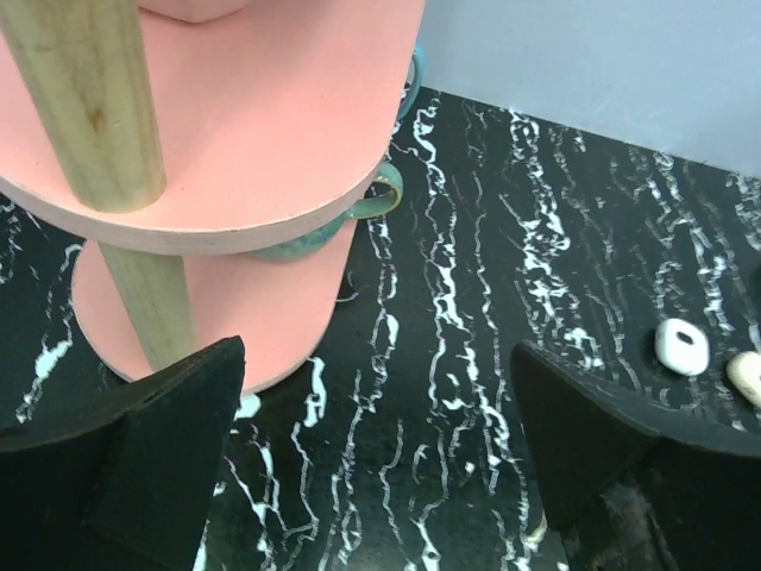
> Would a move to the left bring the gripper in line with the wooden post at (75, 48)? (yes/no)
yes
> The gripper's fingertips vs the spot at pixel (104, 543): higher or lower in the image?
The gripper's fingertips are higher in the image.
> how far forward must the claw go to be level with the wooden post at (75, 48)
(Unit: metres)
0.029 metres or so.
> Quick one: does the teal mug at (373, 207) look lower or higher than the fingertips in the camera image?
The teal mug at (373, 207) is higher in the camera image.
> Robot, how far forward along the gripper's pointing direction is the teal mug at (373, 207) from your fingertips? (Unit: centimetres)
The teal mug at (373, 207): 20.0 centimetres.
